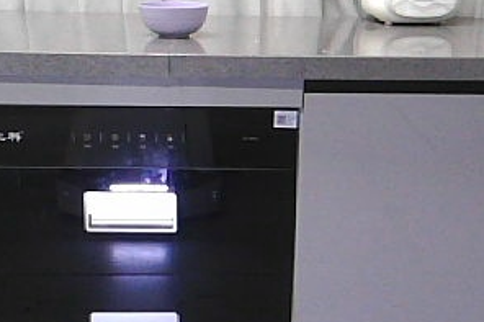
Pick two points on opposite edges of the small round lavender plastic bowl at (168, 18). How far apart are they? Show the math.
Actual size ≈ 11.3 cm
Opposite edges: (143, 18), (205, 18)
Size in pixels = 205 - 143 = 62 px
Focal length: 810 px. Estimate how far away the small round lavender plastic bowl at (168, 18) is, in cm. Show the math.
Depth = focal length · actual size / size in pixels = 810 · 11.3 / 62 = 147.6 cm
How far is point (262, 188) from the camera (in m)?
1.430
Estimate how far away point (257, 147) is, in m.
1.403
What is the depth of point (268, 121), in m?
1.388
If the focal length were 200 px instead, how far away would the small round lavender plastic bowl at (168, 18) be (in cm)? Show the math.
Depth = focal length · actual size / size in pixels = 200 · 11.3 / 62 = 36.5 cm
